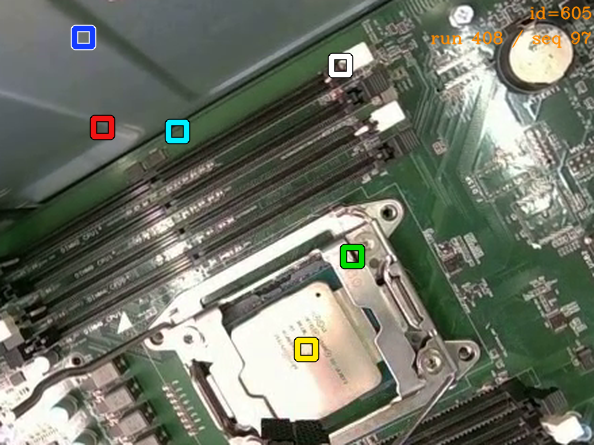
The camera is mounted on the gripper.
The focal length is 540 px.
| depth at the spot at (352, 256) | 18.3 cm. |
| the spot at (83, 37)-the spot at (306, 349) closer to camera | The spot at (83, 37). |
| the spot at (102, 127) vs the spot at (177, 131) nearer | The spot at (102, 127). |
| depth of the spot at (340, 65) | 17.2 cm. |
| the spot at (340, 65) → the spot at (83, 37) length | 9.8 cm. |
